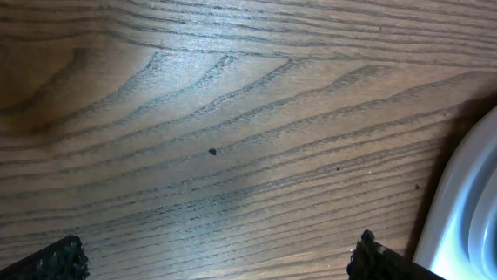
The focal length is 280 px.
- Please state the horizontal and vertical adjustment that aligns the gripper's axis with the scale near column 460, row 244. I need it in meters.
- right by 0.169m, then down by 0.075m
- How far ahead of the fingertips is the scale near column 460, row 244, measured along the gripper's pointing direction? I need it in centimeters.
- 8.1cm
